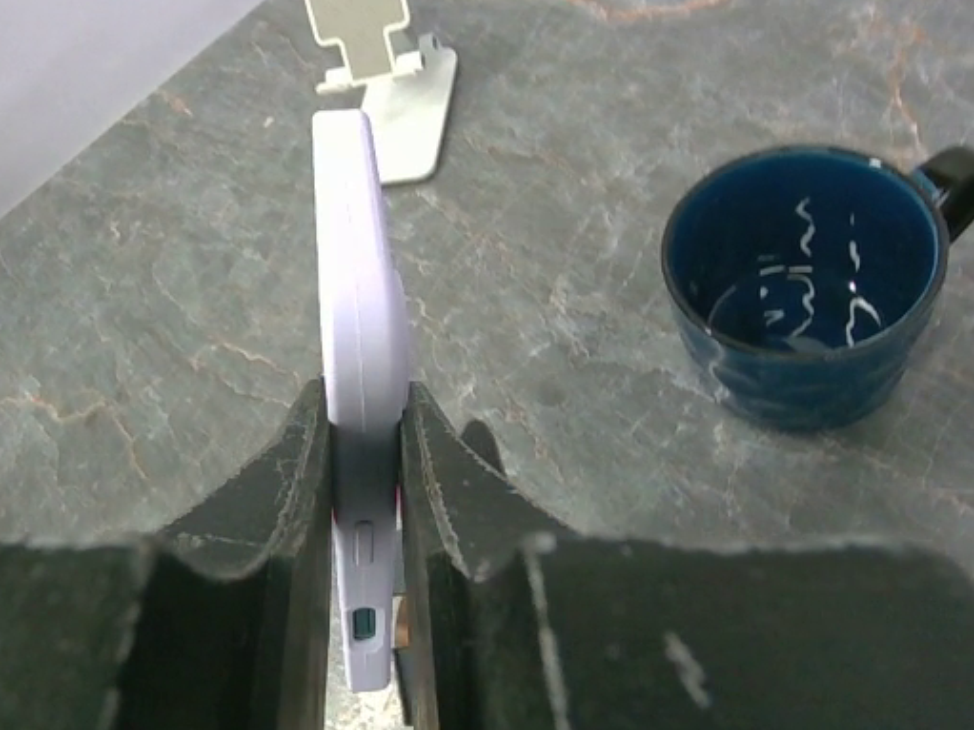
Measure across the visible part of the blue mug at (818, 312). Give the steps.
Physical span ≈ 10.8 cm
Edges: (818, 145), (818, 427)
Apparent span = 427 − 145 = 282 px
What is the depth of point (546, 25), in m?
0.492
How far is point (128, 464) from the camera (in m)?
0.459
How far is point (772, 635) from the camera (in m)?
0.031
